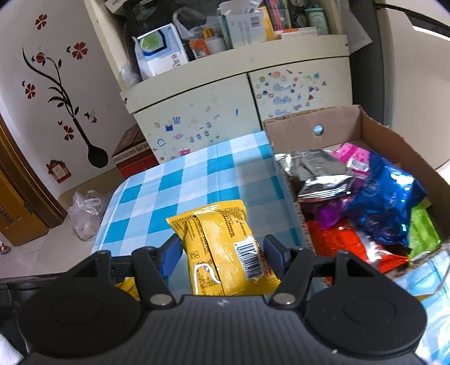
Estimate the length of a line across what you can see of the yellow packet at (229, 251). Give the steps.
Real size ≈ 4.5 cm
Endpoints: (188, 266), (257, 242)
Size in the image = √((257 - 188)² + (266 - 242)²) = 73 px
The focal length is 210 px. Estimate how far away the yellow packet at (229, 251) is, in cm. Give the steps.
Depth = focal length × real size / size in the image = 210 × 4.5 / 73 = 12.9 cm
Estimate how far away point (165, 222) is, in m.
0.332
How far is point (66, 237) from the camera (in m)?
0.897
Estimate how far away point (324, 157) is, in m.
0.215
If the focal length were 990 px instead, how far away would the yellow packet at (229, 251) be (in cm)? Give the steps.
Depth = focal length × real size / size in the image = 990 × 4.5 / 73 = 61.0 cm
